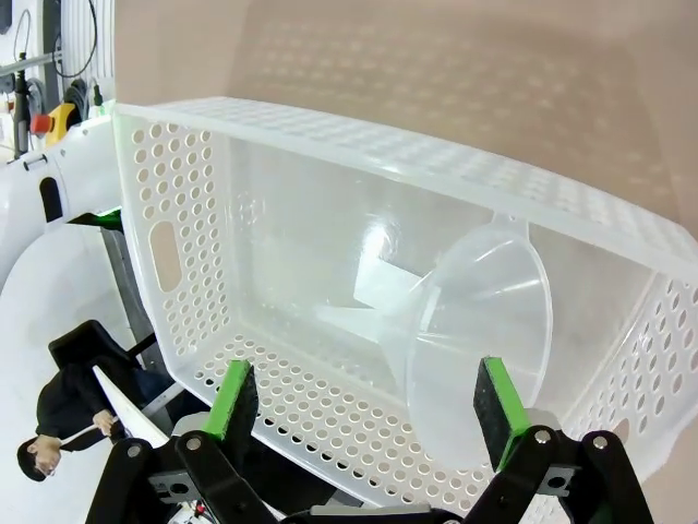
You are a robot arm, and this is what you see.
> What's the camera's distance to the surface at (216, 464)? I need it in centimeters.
8.3 cm.
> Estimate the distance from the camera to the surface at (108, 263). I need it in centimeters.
250.3 cm.
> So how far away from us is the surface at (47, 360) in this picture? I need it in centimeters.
221.3 cm.
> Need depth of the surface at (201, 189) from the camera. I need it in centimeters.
24.4 cm.
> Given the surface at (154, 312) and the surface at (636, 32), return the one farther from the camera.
The surface at (154, 312).
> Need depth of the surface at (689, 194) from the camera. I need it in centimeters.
11.9 cm.
